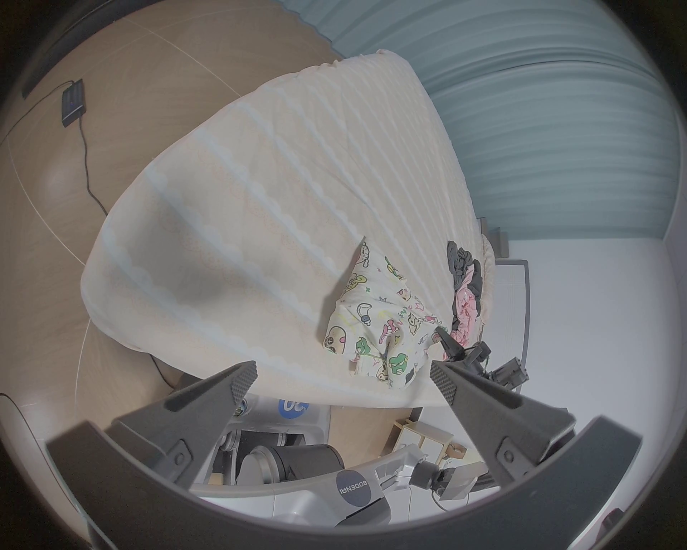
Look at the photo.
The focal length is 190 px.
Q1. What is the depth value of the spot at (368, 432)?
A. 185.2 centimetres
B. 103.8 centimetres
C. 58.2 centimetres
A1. B

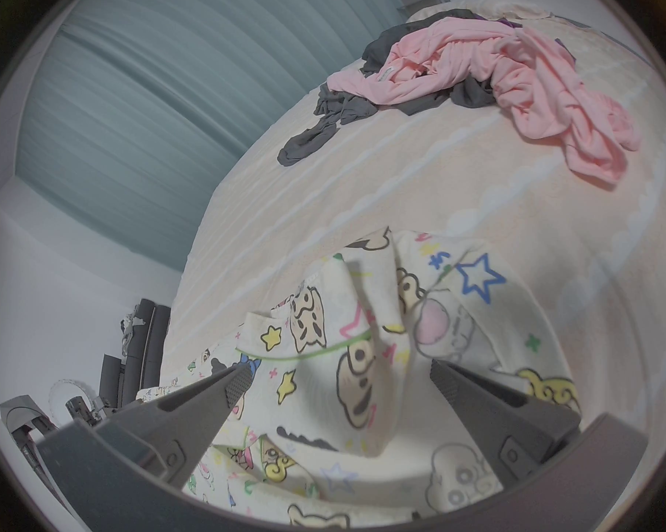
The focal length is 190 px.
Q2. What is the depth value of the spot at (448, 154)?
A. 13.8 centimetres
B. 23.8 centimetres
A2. A

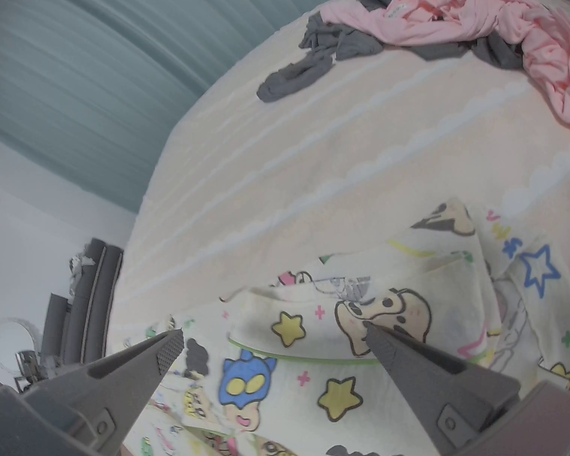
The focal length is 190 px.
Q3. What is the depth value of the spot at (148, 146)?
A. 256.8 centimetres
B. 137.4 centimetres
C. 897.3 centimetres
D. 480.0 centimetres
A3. B

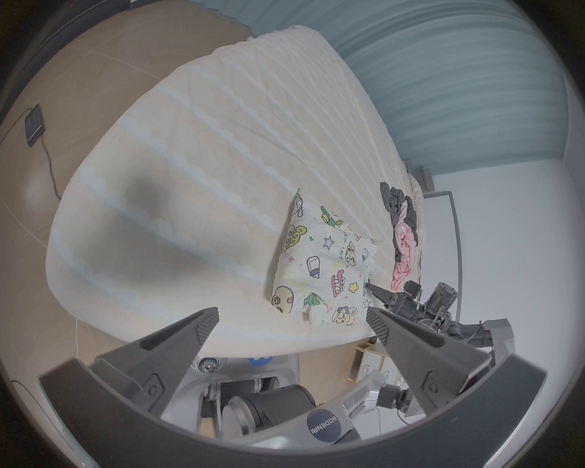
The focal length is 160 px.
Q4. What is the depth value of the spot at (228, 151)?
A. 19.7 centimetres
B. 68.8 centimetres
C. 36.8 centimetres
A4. A

